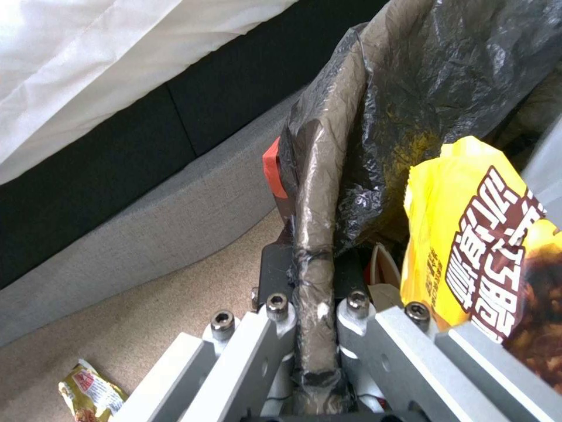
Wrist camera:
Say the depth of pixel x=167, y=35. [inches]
12.0 in.

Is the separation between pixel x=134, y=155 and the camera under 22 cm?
Nope.

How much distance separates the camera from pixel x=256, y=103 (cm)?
48.1 cm.

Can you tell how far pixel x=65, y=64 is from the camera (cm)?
27.7 cm.

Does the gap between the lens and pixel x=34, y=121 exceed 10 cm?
Yep.

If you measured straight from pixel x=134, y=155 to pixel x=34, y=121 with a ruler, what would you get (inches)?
5.4 in.

